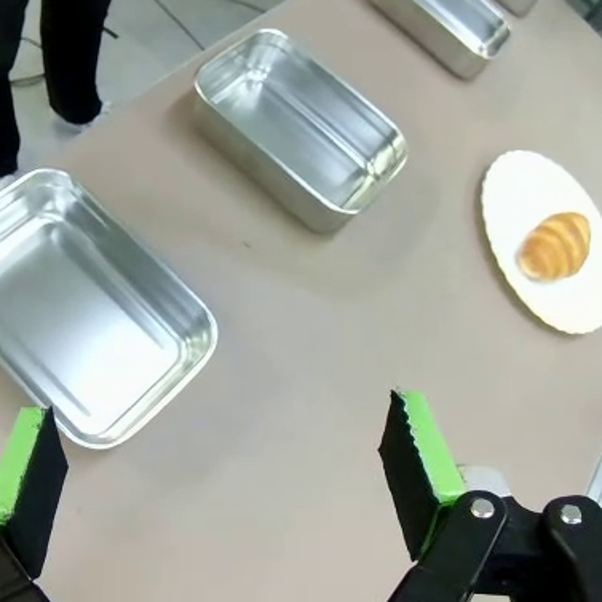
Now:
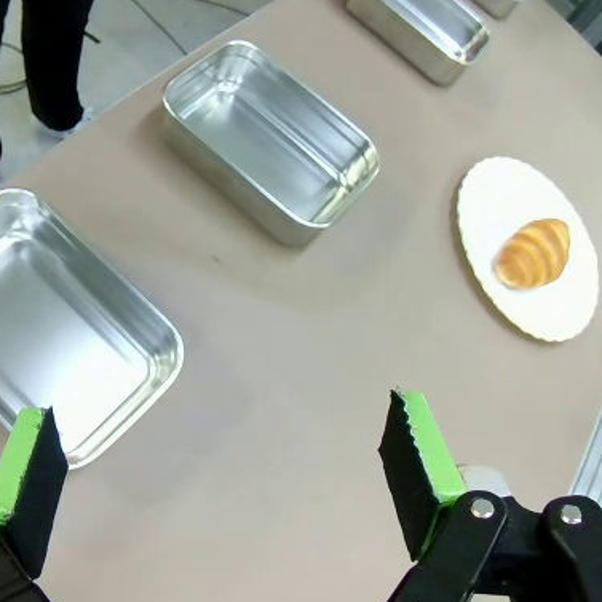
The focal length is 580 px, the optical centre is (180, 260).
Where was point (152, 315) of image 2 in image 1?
[186, 297]
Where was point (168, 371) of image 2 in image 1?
[200, 353]
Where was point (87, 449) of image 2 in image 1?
[118, 430]
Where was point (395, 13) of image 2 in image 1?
[419, 7]
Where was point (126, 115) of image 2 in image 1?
[157, 101]
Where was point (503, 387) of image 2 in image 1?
[526, 377]
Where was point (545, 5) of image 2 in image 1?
[563, 4]
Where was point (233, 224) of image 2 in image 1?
[263, 210]
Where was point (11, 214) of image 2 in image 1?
[45, 195]
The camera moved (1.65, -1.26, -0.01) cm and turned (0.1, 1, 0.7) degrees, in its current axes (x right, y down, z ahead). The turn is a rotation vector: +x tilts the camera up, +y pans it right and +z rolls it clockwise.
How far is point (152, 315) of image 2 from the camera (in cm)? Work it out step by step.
Match in image 1: (186, 297)
Lens distortion: small
Without the rotation = (186, 297) rotated by (-0.1, -1, -0.7) degrees = (176, 298)
Parallax in x = 176 − 152 = 24 px
Pixels from centre = 176 − 180 = -4 px
Depth = (focal length × move right − pixels from centre × move ahead) / parallax = (580 × 1.65 − (-4) × (-0.01)) / 24 = (957 − 0.04) / 24 = 956.96 / 24 = 39.9 cm
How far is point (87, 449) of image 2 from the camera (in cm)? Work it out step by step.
Match in image 1: (118, 430)
Lens distortion: too large to triangulate
Estimated depth ≈ 38.0 cm
